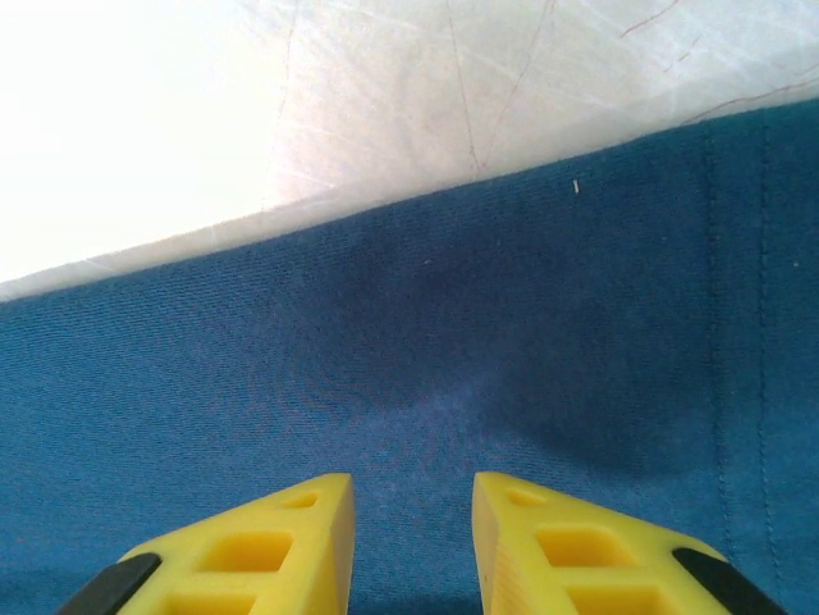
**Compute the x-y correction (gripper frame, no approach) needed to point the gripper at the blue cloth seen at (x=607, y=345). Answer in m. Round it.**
right: 0.04, up: 0.03

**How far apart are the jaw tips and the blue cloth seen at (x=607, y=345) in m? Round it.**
0.05

